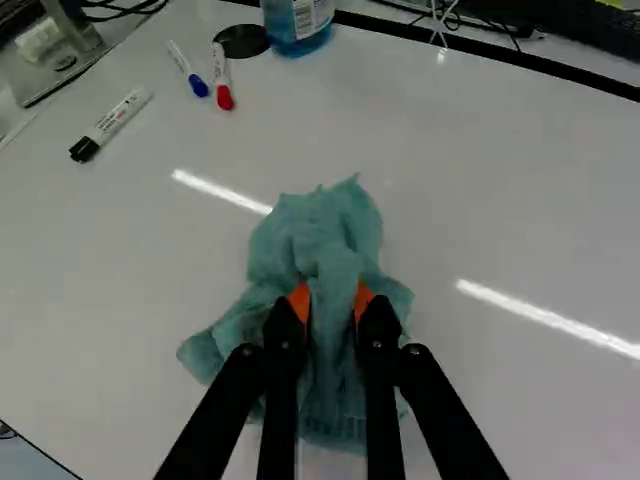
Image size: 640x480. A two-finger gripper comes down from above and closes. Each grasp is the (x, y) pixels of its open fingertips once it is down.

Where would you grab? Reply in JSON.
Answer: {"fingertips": [[174, 74], [199, 64]]}

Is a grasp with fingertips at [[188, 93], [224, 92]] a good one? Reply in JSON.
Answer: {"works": false, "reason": "finger_hits_object"}

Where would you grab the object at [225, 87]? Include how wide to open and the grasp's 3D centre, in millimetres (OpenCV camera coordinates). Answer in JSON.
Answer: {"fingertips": [[209, 81], [237, 76]], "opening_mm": 36, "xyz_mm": [-141, -227, 315]}

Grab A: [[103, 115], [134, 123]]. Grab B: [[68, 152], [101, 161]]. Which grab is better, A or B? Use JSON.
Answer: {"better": "A", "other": "off_balance"}

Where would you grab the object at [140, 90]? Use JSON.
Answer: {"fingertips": [[104, 112], [124, 137]]}

